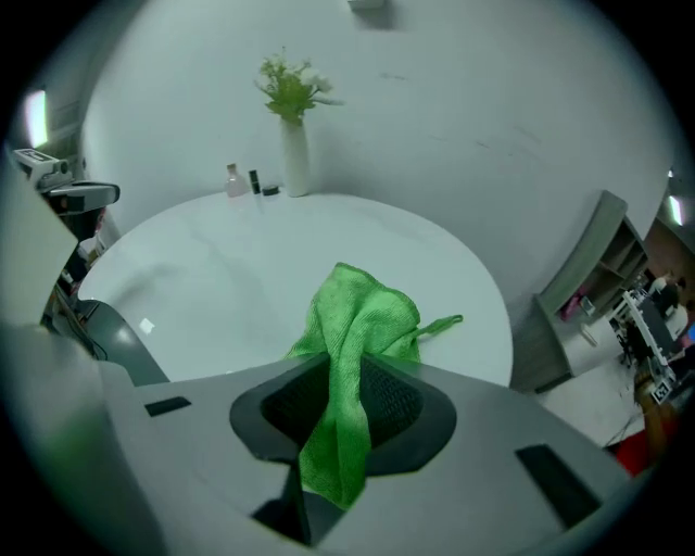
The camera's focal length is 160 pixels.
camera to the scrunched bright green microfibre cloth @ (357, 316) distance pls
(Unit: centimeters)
Around 12.4 cm.

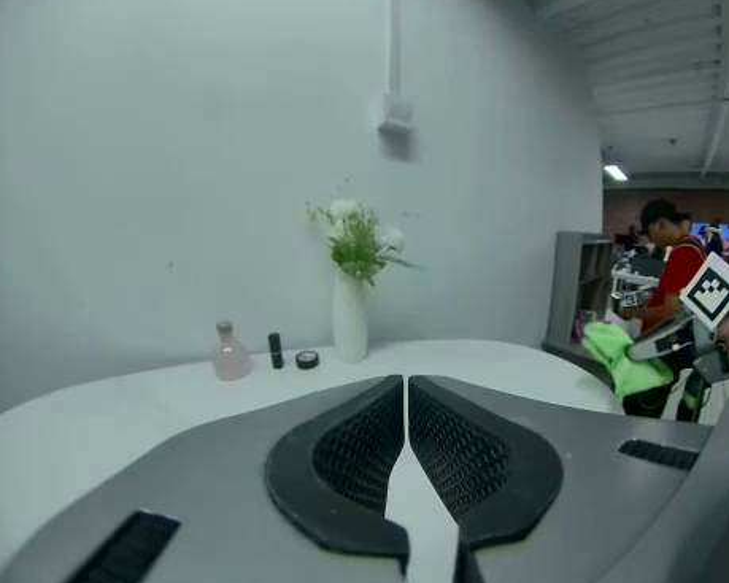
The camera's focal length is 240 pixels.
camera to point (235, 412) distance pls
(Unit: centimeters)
Around 36.7 cm.

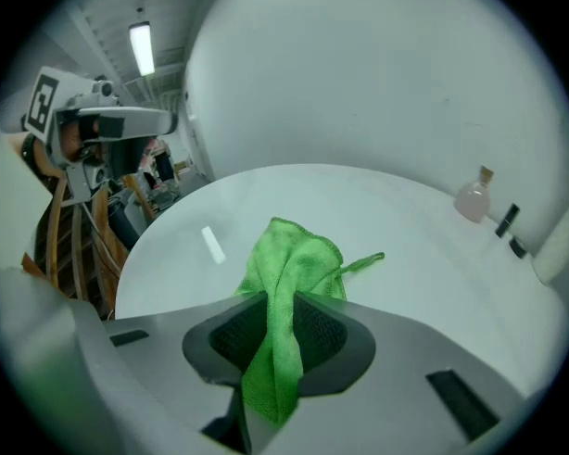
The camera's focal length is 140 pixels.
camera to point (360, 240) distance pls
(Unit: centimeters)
Around 16.0 cm.

